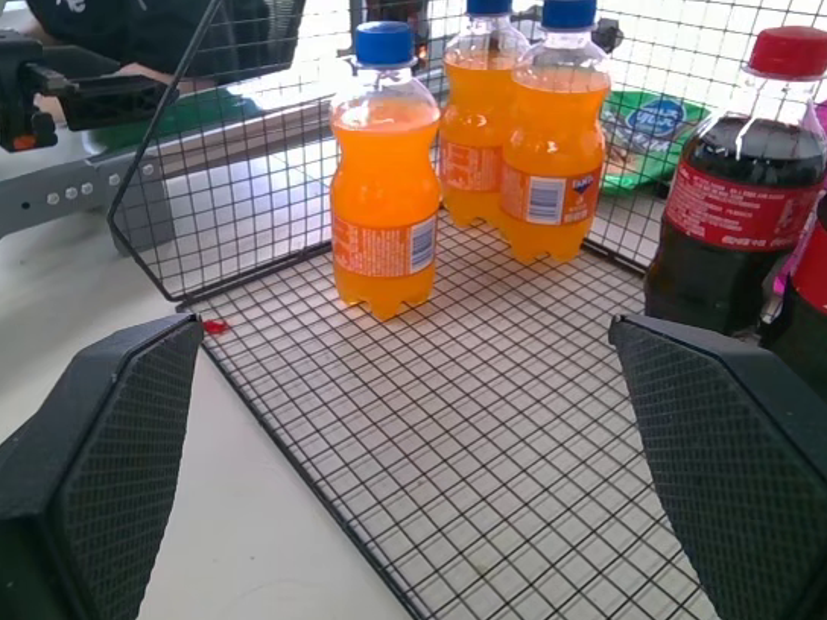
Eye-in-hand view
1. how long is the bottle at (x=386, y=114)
16.2 cm
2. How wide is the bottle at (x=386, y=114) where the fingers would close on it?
5.2 cm
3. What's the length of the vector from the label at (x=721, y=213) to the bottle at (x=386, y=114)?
16.4 cm
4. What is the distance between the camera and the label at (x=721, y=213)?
27.8 cm
